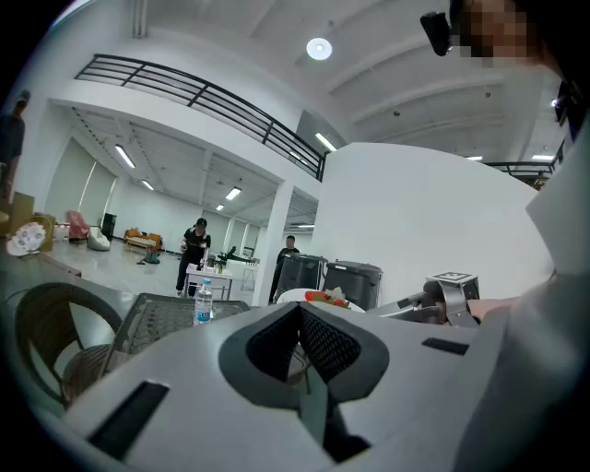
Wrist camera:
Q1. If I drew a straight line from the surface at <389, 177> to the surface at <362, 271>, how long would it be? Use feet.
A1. 5 ft

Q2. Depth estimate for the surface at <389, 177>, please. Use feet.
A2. 6 ft

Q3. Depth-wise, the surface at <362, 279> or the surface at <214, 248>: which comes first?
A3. The surface at <362, 279>

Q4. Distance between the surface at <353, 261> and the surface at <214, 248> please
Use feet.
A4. 18 ft

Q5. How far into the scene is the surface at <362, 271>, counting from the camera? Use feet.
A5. 4 ft

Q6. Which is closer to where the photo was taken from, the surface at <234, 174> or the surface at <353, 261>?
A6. The surface at <353, 261>

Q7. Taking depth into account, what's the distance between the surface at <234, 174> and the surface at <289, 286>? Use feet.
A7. 9 ft

